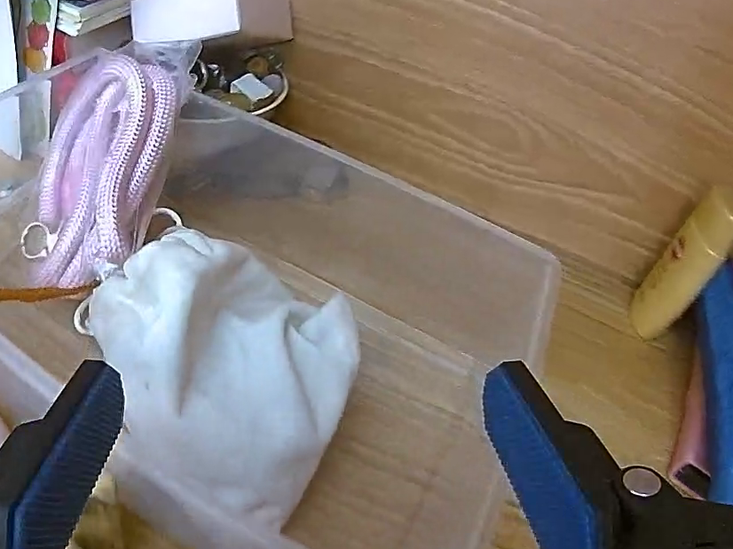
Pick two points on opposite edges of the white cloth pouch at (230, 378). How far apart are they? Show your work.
True size ~ 9.8 cm
Edge pixels: (85, 310), (336, 428)
Size in the image = sqrt((336 - 85)**2 + (428 - 310)**2) = 277 px
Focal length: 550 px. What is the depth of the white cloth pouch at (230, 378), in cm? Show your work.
Depth = focal length * true size / size in the image = 550 * 9.8 / 277 = 19.5 cm
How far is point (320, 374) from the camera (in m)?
0.197
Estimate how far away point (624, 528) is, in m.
0.060
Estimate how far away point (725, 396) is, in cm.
19.9
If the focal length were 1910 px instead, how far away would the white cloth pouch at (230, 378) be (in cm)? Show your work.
Depth = focal length * true size / size in the image = 1910 * 9.8 / 277 = 67.6 cm
